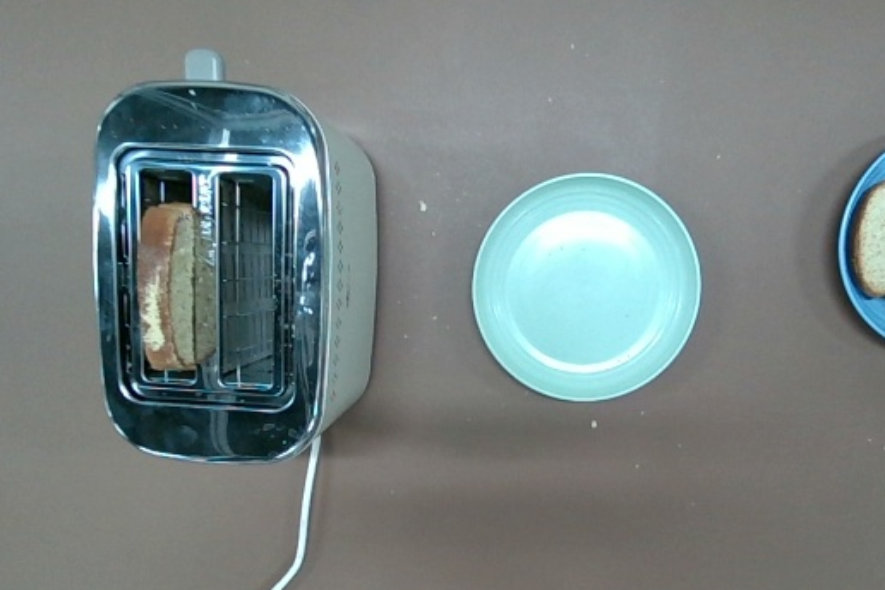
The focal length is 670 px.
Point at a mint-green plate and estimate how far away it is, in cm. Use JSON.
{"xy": [585, 275], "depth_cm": 59.6}
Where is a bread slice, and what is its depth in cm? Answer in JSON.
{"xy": [177, 297], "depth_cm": 39.8}
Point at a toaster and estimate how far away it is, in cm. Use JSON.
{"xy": [276, 186], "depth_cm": 41.7}
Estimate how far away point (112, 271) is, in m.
0.427
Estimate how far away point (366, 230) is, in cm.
54.3
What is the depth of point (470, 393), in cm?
62.4
